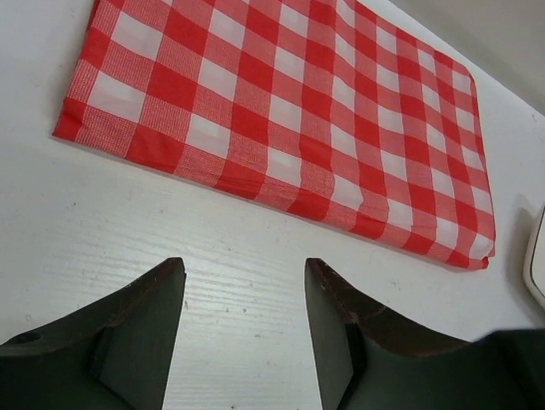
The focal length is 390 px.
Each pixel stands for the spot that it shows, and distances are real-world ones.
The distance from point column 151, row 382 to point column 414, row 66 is 47cm.
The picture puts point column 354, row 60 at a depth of 42cm.
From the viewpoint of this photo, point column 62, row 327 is 8cm away.
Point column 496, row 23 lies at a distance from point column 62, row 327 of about 68cm.
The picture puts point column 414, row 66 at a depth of 47cm.
